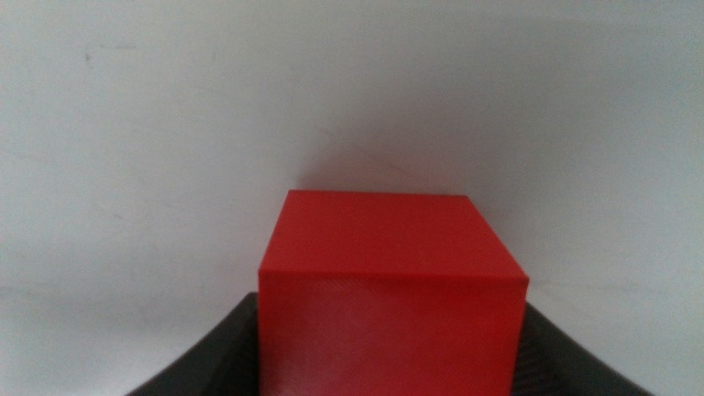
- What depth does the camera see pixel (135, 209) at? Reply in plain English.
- It's 13.9 centimetres away.
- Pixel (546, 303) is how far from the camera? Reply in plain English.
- 14.6 centimetres or so.
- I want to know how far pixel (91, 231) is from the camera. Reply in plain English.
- 14.1 centimetres, roughly.
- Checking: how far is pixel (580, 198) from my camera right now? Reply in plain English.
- It's 13.8 centimetres away.
